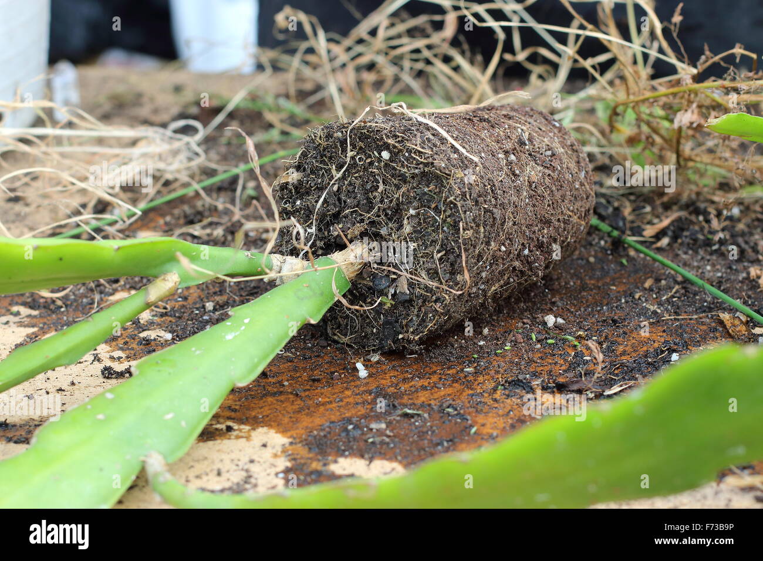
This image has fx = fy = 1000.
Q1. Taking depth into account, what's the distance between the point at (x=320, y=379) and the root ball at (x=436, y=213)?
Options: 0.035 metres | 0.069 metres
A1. 0.069 metres

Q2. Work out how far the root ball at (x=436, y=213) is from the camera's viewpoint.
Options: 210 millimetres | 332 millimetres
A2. 332 millimetres

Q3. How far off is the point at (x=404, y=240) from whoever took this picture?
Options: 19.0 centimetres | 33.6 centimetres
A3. 33.6 centimetres

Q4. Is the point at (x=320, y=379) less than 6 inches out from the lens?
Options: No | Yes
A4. No

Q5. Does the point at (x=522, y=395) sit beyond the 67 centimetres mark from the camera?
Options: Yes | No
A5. No

